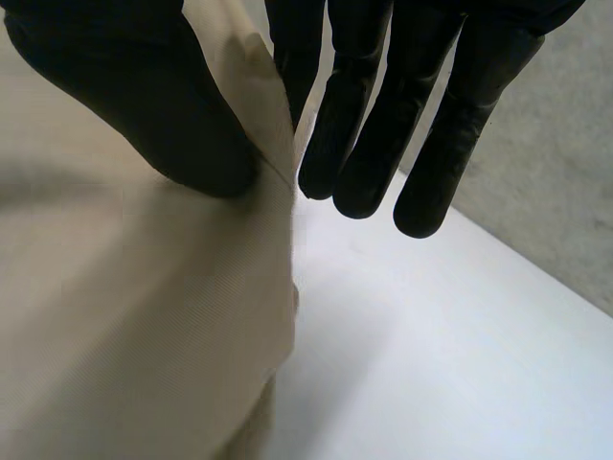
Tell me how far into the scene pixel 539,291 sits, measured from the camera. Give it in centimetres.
53.9 centimetres.
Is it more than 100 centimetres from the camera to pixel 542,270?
No.
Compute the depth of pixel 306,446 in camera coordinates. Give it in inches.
10.9 inches.
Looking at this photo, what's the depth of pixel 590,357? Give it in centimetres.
45.6 centimetres.
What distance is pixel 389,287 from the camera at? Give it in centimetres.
42.3 centimetres.
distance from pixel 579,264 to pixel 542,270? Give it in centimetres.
5.1 centimetres.
